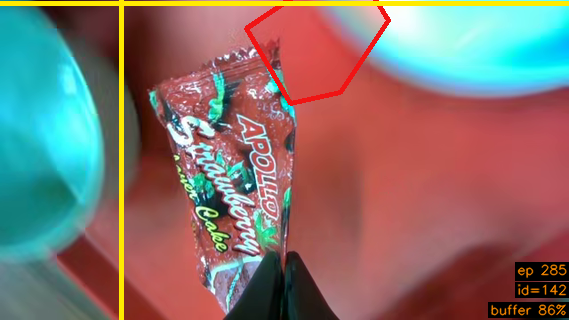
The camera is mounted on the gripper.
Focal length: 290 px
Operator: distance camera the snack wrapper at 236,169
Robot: 9.3 centimetres
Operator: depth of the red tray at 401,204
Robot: 14.9 centimetres
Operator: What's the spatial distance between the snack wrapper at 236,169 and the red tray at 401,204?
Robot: 9.7 centimetres
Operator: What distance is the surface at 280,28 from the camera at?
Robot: 14.3 centimetres
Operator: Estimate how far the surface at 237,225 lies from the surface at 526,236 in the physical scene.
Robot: 14.6 centimetres
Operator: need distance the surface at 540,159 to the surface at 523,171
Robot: 0.9 centimetres
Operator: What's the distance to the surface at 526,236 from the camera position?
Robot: 14.3 centimetres
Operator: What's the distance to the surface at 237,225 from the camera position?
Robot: 9.9 centimetres
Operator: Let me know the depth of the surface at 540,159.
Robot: 13.6 centimetres
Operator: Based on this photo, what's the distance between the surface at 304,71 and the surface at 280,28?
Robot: 2.4 centimetres
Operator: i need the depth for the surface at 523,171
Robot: 13.8 centimetres
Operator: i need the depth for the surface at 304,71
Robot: 14.5 centimetres
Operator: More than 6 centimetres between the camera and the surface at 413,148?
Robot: yes
